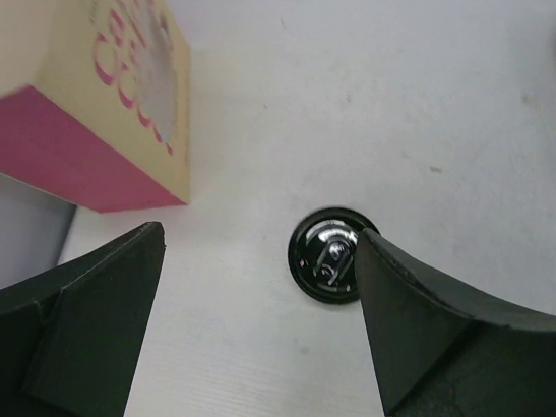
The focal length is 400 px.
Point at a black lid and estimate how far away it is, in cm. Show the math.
Position in the image: (324, 239)
Opposite edges: (316, 299), (340, 207)
Size in pixels = √((340 − 316)² + (299 − 207)²) = 95 px
Physical size ≈ 8.7 cm
Depth = focal length × physical size / size in pixels = 400 × 8.7 / 95 = 36.6 cm
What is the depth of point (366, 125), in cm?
44.8
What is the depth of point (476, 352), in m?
0.060
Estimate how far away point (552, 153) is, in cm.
41.3
